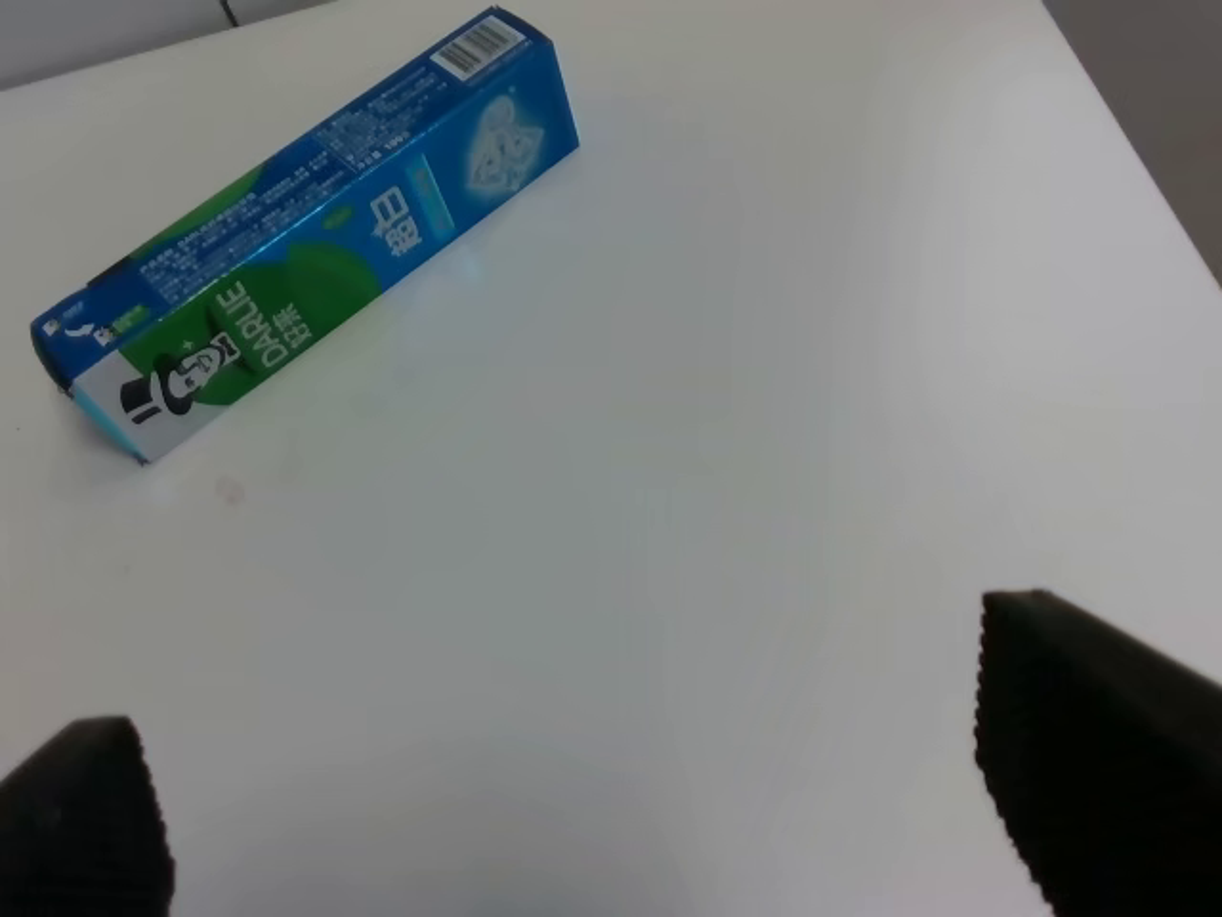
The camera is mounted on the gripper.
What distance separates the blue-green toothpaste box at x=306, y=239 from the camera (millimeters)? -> 469 mm
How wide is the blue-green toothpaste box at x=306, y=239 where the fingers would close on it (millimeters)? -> 72 mm
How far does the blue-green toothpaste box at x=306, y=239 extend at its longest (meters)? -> 0.251 m
